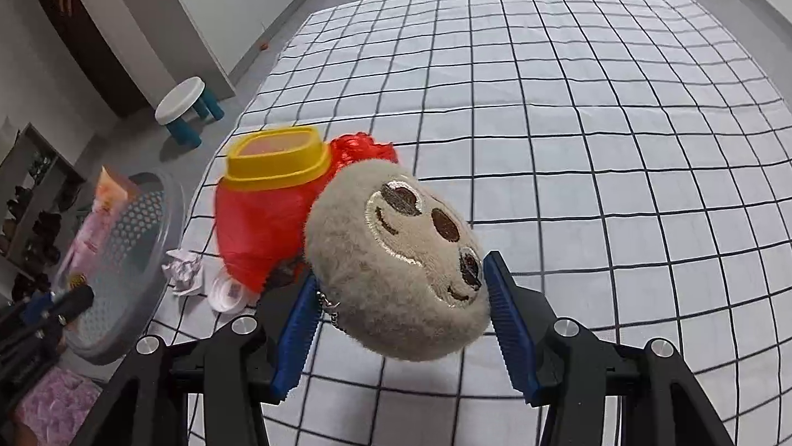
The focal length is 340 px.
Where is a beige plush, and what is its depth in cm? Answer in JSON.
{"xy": [395, 260], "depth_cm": 9.8}
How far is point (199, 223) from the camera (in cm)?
29.5
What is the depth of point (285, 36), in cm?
166.8
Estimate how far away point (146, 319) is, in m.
0.232
